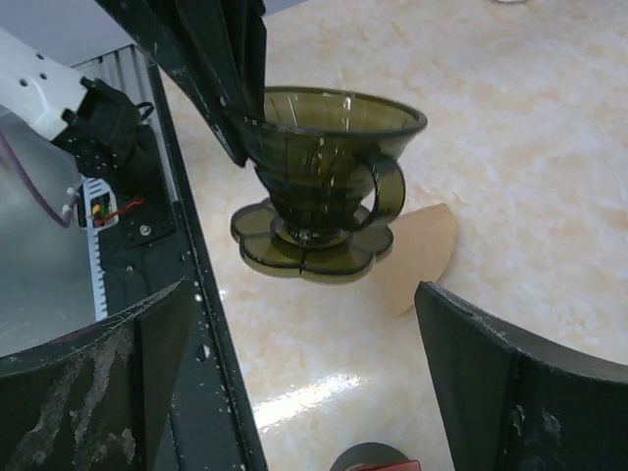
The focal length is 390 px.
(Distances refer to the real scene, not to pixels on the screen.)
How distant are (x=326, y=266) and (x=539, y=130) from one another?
0.426 meters

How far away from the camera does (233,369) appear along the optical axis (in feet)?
1.343

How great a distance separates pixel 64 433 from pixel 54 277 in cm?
50.5

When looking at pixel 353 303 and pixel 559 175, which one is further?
pixel 559 175

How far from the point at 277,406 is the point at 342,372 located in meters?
0.075

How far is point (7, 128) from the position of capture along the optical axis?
626 millimetres

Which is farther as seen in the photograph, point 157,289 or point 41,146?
point 41,146

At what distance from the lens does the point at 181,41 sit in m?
0.168

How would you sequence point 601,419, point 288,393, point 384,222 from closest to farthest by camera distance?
point 601,419 → point 384,222 → point 288,393

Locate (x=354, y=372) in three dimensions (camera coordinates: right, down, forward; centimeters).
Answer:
(4.1, 13.6, 39.0)

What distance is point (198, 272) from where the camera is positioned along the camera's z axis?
18.27 inches

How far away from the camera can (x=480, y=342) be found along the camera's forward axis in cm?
9.5

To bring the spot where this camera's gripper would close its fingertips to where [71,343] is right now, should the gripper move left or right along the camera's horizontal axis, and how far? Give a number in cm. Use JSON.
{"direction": "left", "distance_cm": 5.1}

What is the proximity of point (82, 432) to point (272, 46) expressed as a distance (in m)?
0.649

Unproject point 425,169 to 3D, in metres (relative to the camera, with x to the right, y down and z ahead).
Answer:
(0.140, -0.087, 0.481)

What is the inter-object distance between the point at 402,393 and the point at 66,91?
1.482 feet

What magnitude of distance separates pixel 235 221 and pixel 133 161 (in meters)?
0.313

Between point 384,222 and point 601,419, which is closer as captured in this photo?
point 601,419

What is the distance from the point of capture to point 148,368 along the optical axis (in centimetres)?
10.7

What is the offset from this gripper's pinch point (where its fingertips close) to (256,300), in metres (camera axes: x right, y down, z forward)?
(-0.062, 0.050, 0.290)

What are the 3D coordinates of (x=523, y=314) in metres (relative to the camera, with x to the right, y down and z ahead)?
(0.214, 0.077, 0.390)

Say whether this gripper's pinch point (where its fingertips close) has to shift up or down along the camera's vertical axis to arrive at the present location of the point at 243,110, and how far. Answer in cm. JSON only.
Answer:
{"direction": "up", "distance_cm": 8.1}

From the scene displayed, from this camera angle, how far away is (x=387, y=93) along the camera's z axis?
1.783ft

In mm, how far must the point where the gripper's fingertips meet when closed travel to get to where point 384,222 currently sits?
47

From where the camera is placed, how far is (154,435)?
111 mm

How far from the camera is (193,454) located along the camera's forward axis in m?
0.374

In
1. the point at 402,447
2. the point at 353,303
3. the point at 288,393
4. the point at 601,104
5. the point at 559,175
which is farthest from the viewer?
the point at 601,104
